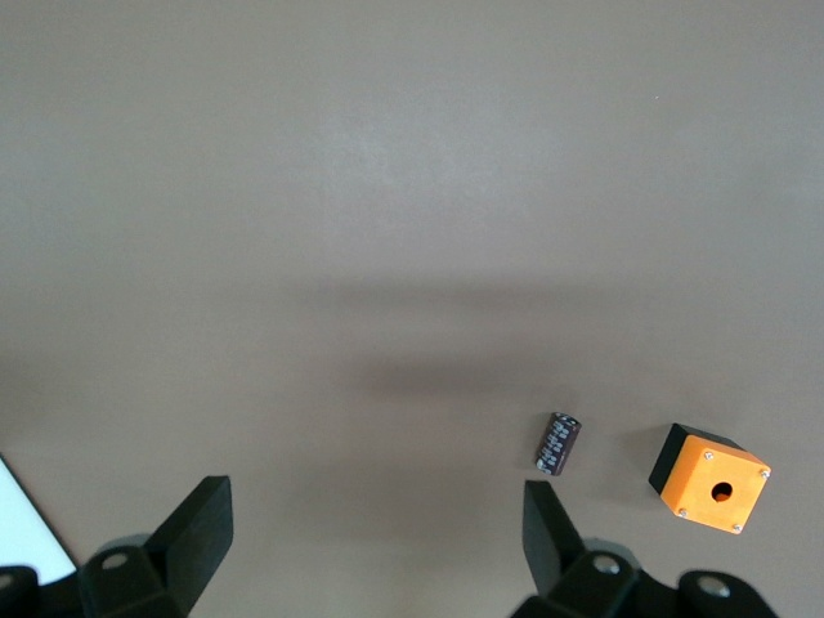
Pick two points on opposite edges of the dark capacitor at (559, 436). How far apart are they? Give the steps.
Real size ≈ 6.5 cm
Edge pixels: (545, 471), (568, 415)
Apparent size = √((568 - 545)² + (471 - 415)²) = 61 px
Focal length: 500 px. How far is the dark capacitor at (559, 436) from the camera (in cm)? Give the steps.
Depth = focal length × real size / apparent size = 500 × 6.5 / 61 = 53.3 cm
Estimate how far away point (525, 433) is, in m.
0.553
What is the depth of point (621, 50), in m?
0.475
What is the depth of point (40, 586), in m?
0.108
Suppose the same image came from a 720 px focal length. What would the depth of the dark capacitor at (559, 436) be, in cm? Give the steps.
Depth = focal length × real size / apparent size = 720 × 6.5 / 61 = 76.7 cm
